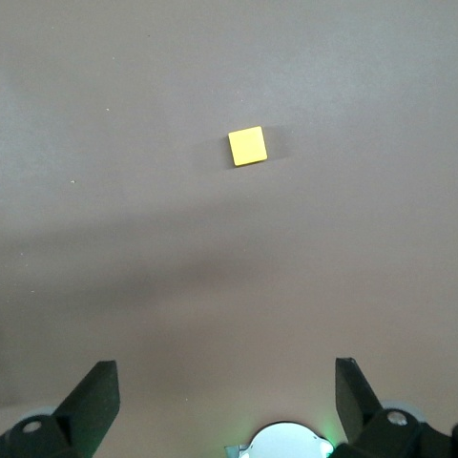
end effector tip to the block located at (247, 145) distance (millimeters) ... 448
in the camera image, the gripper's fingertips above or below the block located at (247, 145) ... below
